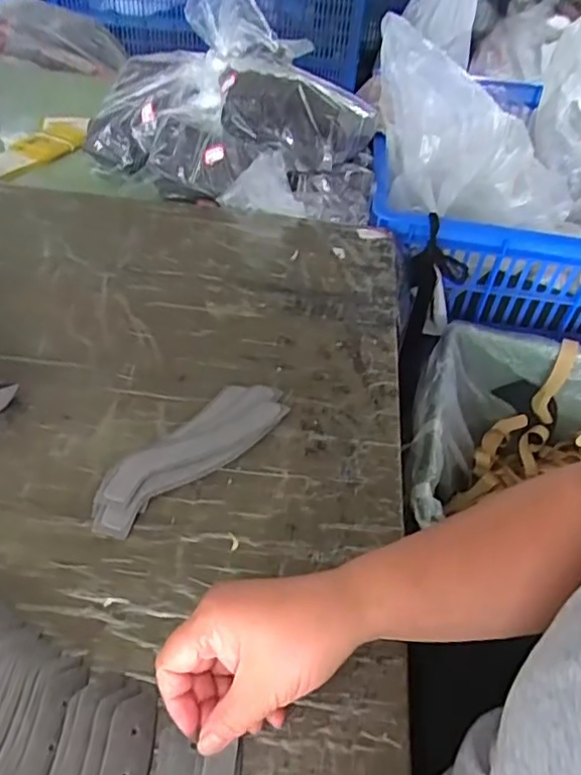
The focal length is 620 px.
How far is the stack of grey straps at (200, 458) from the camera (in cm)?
49.6
